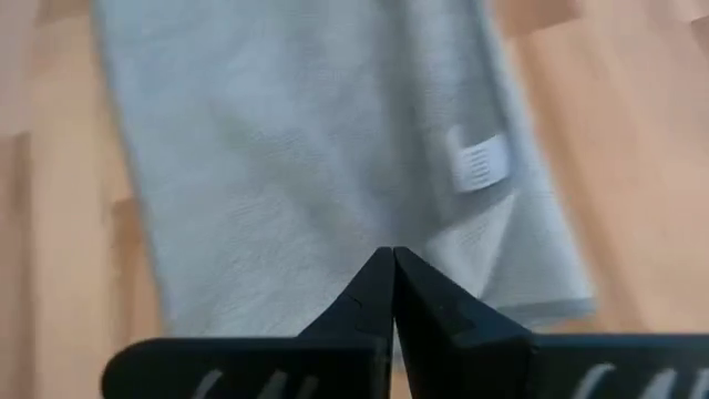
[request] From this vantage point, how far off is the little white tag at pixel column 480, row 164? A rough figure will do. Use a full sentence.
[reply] The little white tag at pixel column 480, row 164 has a depth from the camera of 171 mm.
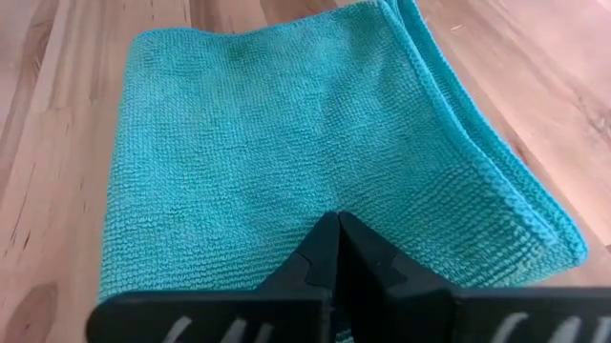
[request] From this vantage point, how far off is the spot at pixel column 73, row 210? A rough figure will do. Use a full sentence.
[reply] The spot at pixel column 73, row 210 has a depth from the camera of 126 mm.
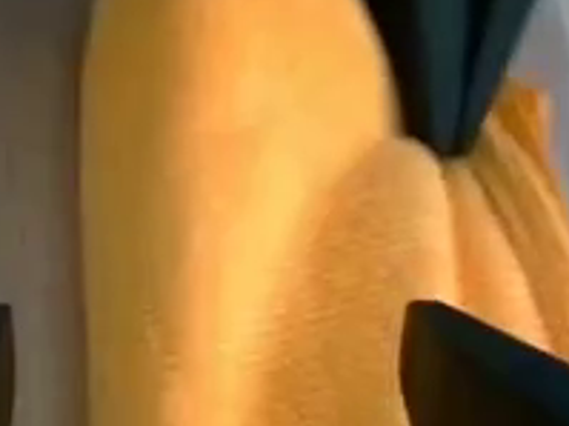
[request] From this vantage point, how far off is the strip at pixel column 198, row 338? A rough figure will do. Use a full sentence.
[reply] The strip at pixel column 198, row 338 has a depth from the camera of 132 mm.
